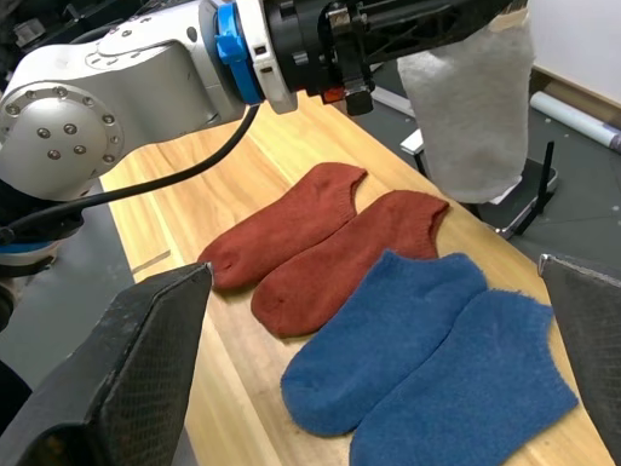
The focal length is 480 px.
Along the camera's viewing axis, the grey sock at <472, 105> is 31.1 cm out.
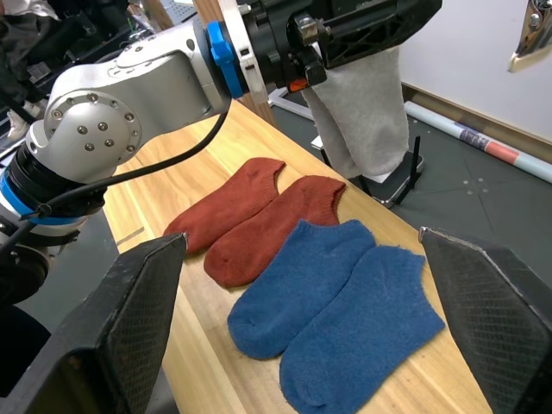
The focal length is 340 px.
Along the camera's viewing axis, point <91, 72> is 20.8 cm out.
